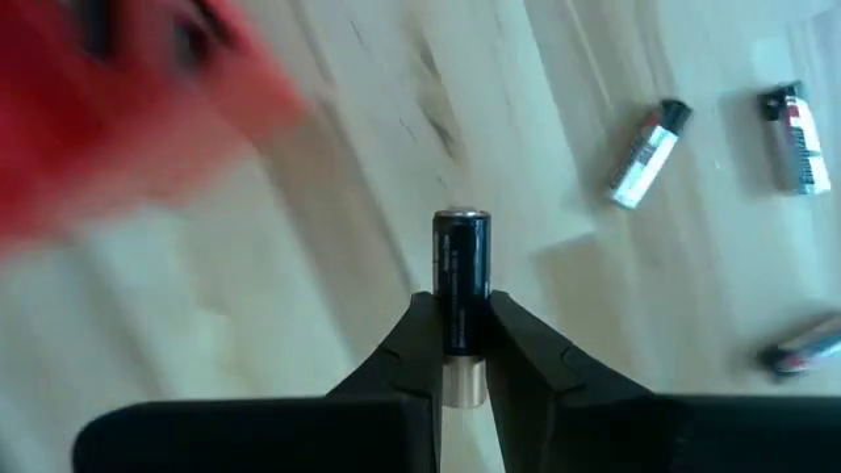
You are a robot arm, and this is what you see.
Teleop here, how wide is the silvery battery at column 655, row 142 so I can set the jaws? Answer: ~14 mm
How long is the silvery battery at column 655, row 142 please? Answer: ~50 mm
